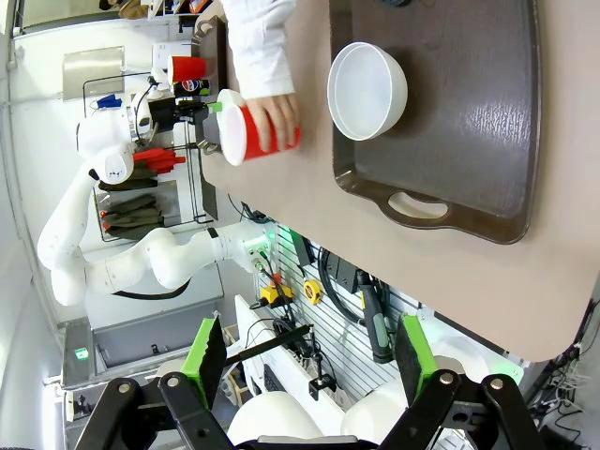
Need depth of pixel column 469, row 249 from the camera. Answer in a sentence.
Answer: From the lens, pixel column 469, row 249 is about 0.341 metres away.
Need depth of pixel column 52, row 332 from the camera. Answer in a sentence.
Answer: From the lens, pixel column 52, row 332 is about 3.561 metres away.
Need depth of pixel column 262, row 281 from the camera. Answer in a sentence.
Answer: From the lens, pixel column 262, row 281 is about 1.183 metres away.
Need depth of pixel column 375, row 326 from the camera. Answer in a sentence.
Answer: From the lens, pixel column 375, row 326 is about 0.681 metres away.
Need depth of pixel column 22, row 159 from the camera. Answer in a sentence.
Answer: From the lens, pixel column 22, row 159 is about 2.999 metres away.
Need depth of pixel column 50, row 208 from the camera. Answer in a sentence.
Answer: From the lens, pixel column 50, row 208 is about 3.377 metres away.
